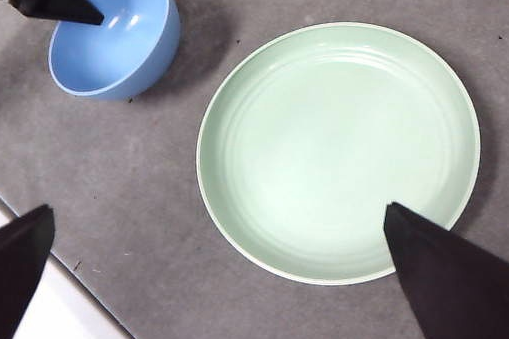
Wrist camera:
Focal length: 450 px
Query: Give me the side offset to the green plate @ [338, 152], measured from the fingertips. Give it in m.
Result: Something like 0.09 m right.
Query: whats the distance to the blue bowl @ [116, 36] from the gripper fingers
Give it in m.
Result: About 0.37 m straight-line.
Query: Along the approach direction, how far must the gripper still advance to reach the green plate @ [338, 152], in m?
Result: About 0.20 m, forward only.
